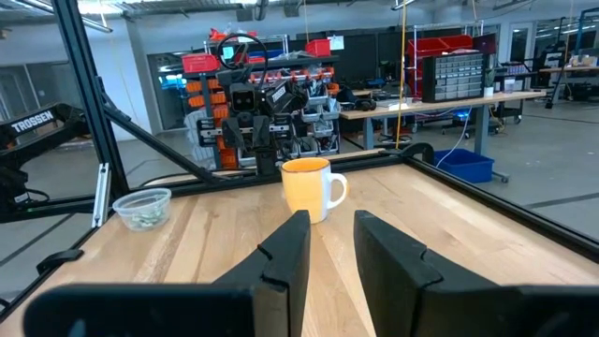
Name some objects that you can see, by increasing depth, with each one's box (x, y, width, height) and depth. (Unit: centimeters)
- yellow mug: [282, 157, 66, 67], 49.9 cm
- wooden workbench: [0, 165, 599, 172], 53.3 cm
- clear plastic bowl: [112, 188, 59, 43], 57.0 cm
- red plastic bin: [306, 39, 25, 18], 248.8 cm
- red plastic bin: [182, 53, 37, 20], 252.9 cm
- green potted plant: [484, 68, 12, 29], 272.2 cm
- blue plastic bin: [434, 149, 60, 34], 275.1 cm
- wooden workbench: [341, 91, 205, 64], 293.7 cm

